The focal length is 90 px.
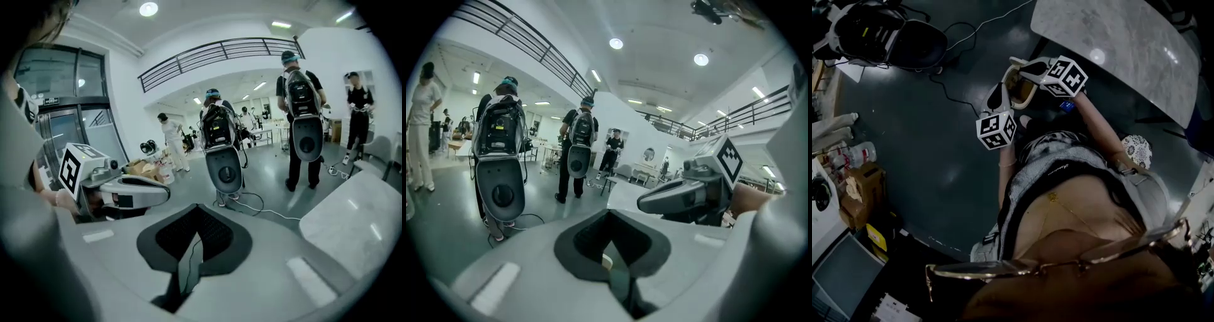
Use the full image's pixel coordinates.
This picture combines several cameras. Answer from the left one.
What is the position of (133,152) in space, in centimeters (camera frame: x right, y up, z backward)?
(-198.3, 16.6, -254.0)

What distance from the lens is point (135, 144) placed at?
2621 millimetres

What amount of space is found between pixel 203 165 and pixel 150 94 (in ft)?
10.092

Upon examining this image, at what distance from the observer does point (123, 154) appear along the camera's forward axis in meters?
2.499

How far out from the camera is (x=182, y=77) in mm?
2408

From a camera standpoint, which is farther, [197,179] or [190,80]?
[190,80]

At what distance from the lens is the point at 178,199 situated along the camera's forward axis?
1.575 m

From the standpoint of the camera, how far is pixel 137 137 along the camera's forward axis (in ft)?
8.901

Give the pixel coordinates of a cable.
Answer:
(274,212)

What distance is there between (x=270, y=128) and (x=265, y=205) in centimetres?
251.6

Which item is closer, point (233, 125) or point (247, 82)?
point (233, 125)

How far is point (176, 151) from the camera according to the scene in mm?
2462

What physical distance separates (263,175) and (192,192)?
1.306 m

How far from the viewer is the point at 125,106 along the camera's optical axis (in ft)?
7.439

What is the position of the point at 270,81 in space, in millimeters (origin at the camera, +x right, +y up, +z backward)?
(3032, 3291, -2849)

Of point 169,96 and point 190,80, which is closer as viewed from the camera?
point 190,80

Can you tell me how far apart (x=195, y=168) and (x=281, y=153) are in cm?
226.2

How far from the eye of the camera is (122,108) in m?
2.180
